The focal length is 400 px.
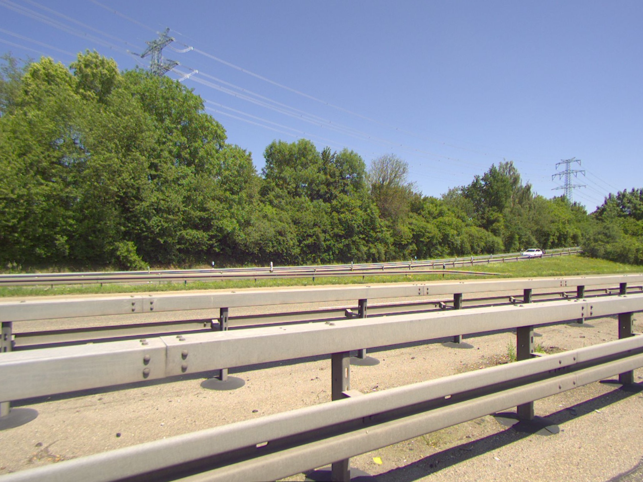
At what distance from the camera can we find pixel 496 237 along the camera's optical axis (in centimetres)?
7199

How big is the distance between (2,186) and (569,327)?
30.1m

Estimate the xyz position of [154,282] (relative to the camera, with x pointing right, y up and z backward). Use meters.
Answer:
(-9.02, -2.16, -20.93)

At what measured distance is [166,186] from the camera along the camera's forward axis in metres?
33.1

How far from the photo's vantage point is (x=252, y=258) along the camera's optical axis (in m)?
39.7

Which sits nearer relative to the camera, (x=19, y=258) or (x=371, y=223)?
(x=19, y=258)

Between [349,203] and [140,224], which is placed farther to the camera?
[349,203]

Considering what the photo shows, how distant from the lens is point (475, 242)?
6826cm

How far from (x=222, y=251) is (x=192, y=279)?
14.0 m

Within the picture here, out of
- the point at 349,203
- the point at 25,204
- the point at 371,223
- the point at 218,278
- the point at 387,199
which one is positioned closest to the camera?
the point at 218,278

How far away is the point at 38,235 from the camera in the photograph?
90.9 ft

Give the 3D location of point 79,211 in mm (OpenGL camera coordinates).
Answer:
(-18297, 2173, -29103)

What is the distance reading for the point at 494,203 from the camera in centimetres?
7562

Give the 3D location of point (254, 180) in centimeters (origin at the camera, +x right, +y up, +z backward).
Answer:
(-729, 637, -4295)

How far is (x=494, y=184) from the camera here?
74.7 metres

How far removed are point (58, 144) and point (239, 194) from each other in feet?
49.1

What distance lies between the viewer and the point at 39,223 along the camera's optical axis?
2763cm

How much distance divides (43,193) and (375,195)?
38.6 meters

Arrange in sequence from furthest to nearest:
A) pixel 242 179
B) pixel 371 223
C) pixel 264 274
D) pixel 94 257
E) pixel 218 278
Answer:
pixel 371 223 > pixel 242 179 > pixel 94 257 > pixel 218 278 > pixel 264 274

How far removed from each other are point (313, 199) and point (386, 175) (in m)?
12.1

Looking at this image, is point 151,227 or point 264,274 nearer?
point 264,274

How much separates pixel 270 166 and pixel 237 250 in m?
13.8

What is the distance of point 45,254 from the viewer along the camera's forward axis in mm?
28286
